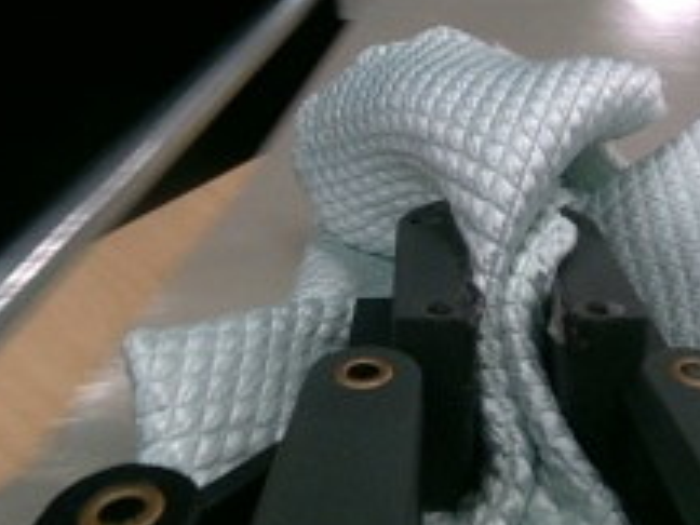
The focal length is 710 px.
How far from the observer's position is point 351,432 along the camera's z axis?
0.06m

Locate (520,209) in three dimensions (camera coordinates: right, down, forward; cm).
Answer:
(2.1, -0.7, 8.5)

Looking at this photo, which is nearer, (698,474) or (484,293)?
(698,474)

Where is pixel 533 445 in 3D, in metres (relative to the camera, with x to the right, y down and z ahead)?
(0.021, 0.021, 0.078)

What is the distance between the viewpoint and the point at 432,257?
0.09 m

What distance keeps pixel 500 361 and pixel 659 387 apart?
2.0cm

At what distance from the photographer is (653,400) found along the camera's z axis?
66 mm

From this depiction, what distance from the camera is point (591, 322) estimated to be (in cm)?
7.2

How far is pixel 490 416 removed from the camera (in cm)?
8.0

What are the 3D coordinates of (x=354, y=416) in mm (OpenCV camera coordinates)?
(1, 14, 65)

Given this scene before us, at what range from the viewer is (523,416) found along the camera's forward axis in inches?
3.12

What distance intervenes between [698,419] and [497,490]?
25 mm

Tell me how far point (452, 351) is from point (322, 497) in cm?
2.4

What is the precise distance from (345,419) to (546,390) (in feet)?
0.09

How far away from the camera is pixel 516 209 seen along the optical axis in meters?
0.09

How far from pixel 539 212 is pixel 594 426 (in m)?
0.03

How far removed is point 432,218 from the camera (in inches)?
3.78

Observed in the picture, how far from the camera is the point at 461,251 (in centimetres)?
8.9
